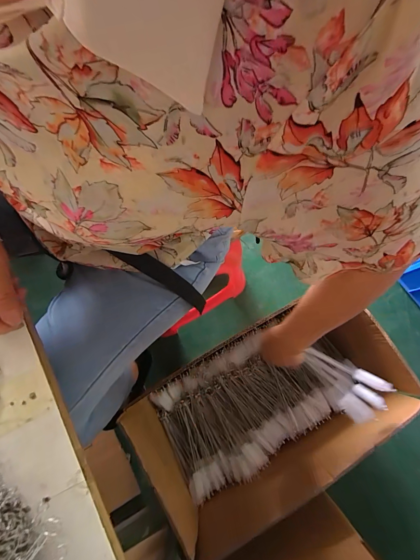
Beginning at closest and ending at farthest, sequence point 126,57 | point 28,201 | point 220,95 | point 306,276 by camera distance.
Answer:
point 126,57 → point 220,95 → point 28,201 → point 306,276

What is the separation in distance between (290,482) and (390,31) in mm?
664

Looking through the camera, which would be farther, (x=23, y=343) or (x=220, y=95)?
(x=23, y=343)

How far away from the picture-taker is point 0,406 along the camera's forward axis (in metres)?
0.279

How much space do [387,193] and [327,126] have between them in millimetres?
75

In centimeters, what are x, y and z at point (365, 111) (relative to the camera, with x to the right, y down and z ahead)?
(7.1, -7.7, 12.5)

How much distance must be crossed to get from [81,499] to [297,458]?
0.477 metres

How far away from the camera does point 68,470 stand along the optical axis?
26.6 centimetres

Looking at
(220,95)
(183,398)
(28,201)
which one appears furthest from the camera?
(183,398)

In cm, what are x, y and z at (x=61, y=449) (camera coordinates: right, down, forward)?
(-14.1, 16.1, 27.0)

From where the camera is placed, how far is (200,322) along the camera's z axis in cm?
102.9

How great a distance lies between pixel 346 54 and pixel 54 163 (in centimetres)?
16.6

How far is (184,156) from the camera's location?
0.159 meters

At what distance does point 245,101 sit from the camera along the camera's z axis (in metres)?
0.130

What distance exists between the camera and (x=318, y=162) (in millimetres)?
160

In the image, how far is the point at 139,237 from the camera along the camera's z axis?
216mm

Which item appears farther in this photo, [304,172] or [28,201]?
[28,201]

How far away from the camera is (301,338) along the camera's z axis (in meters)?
0.419

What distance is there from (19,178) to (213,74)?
15.2 centimetres

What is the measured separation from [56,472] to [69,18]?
1.094ft

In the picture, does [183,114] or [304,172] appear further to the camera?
[304,172]

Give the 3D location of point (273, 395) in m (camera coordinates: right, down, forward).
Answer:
(0.164, 0.297, 0.723)

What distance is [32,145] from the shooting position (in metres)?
0.167
